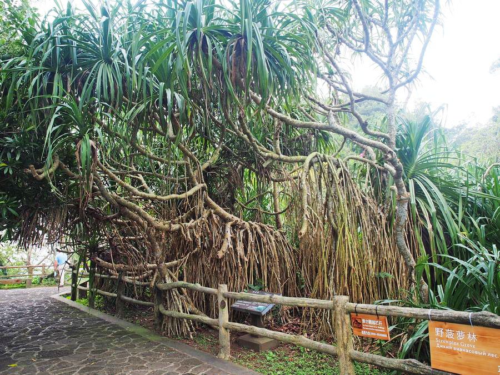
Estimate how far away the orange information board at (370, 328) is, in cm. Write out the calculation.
Opposite edges: (351, 324), (388, 328)
Actual size ≈ 24.5 cm
Size in the image = √((388 - 351)² + (328 - 324)²) = 37 px
Focal length ≈ 350 px
Distance from the camera = focal length · actual size / size in the image = 350 · 24.5 / 37 = 231.8 cm
